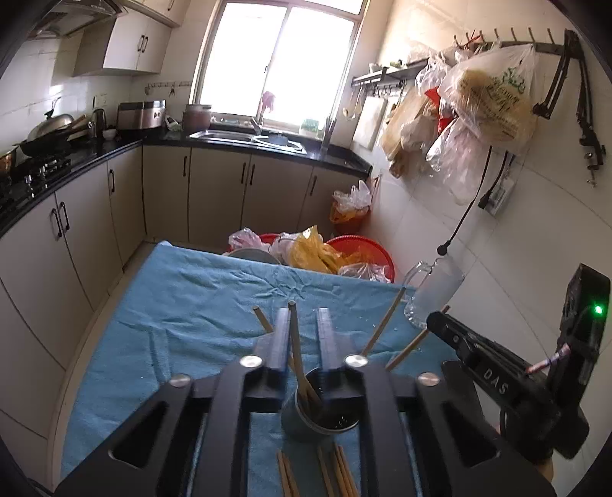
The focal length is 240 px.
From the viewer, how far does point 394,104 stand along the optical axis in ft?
3.409

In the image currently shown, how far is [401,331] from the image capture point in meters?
0.462

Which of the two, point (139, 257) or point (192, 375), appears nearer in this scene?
point (192, 375)

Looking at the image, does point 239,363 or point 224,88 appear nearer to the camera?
point 239,363

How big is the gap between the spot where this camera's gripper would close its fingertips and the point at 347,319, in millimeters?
352

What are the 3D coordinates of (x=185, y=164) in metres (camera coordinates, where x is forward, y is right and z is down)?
(1.212, -0.713, -0.545)

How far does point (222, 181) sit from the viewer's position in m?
1.310

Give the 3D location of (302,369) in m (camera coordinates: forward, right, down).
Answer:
(0.196, -0.002, 0.104)

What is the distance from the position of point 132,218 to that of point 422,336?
5.299 ft

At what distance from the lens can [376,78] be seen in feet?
3.362

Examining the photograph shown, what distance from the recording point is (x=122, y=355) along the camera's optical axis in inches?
9.95

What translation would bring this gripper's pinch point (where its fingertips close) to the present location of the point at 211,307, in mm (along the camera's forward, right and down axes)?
(261, -165, 59)

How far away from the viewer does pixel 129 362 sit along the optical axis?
0.823 feet

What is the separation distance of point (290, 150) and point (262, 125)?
0.531m

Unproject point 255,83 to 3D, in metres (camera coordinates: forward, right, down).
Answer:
(1.468, -0.387, -1.357)

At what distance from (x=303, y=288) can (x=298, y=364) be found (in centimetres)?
30.8

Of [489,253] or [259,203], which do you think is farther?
[259,203]

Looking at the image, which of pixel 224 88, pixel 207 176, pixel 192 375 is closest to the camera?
pixel 192 375

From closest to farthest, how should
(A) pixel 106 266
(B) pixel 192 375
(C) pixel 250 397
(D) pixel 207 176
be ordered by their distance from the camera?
(C) pixel 250 397, (B) pixel 192 375, (A) pixel 106 266, (D) pixel 207 176

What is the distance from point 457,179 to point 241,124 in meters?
1.616

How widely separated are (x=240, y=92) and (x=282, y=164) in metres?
0.894

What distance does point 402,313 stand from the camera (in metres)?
0.512

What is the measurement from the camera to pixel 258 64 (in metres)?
1.376

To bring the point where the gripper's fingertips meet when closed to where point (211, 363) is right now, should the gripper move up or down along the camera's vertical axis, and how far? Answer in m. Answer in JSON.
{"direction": "down", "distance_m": 0.127}

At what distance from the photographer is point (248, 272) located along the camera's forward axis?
0.492 meters

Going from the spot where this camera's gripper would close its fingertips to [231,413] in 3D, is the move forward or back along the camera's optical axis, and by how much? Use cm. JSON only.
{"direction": "back", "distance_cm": 7.7}

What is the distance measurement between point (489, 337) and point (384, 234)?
72.9cm
